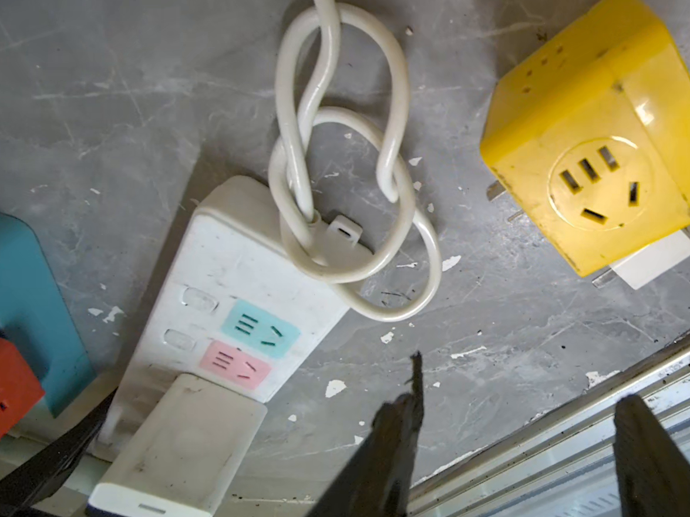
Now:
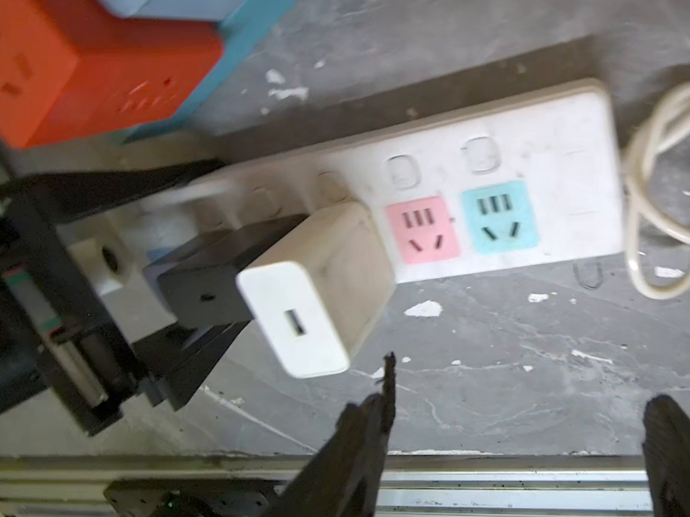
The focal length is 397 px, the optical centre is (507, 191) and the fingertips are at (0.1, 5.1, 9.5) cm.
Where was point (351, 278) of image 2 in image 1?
[185, 446]
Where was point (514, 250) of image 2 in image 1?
[293, 343]
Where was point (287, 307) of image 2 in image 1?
[136, 504]
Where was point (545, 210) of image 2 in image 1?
[276, 307]
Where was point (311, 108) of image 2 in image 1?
[132, 314]
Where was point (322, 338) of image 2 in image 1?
[176, 509]
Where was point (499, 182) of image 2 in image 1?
[230, 309]
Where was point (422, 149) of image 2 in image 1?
[168, 321]
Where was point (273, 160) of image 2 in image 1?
[123, 376]
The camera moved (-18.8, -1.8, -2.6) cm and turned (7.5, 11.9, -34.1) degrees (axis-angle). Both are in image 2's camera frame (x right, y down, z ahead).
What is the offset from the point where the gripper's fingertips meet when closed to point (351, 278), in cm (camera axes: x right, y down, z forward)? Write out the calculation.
In image 1: (185, 446)
Lens distortion: small
Corrected for the turn = (185, 446) rotated by (-7.5, -11.9, 34.1) degrees = (-167, 261)
Shift in x = -167 - 351 = -518 px
Pixels from centre = -167 - 507 = -674 px
Depth = (focal length * move right - pixels from centre * move ahead) / shift = (397 * (-18.8) - (-674) * (-2.6)) / (-518) = (-7463.6 - 1752.4) / (-518) = -9216 / (-518) = 17.8 cm
Right of the camera ≈ -7.1 cm
Down from the camera ≈ 3.7 cm
Offset = (right, down, depth) - fingertips = (-7.1, 3.7, 17.8) - (0.1, 5.1, 9.5) = (-7.2, -1.4, 8.3) cm
Between the fingers? no
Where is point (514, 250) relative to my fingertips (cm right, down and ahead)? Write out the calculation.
In image 1: (293, 343)
Lens distortion: small
Corrected for the turn = (293, 343) rotated by (-7.5, -11.9, 34.1) degrees = (82, 225)
Shift in x = 82 - 514 = -432 px
Pixels from centre = 82 - 507 = -425 px
Depth = (focal length * move right - pixels from centre * move ahead) / shift = (397 * (-18.8) - (-425) * (-2.6)) / (-432) = (-7463.6 - 1105) / (-432) = -8568.6 / (-432) = 19.8 cm
Right of the camera ≈ 0.3 cm
Down from the camera ≈ 2.8 cm
Offset = (right, down, depth) - fingertips = (0.3, 2.8, 19.8) - (0.1, 5.1, 9.5) = (0.2, -2.3, 10.3) cm
Between the fingers? no
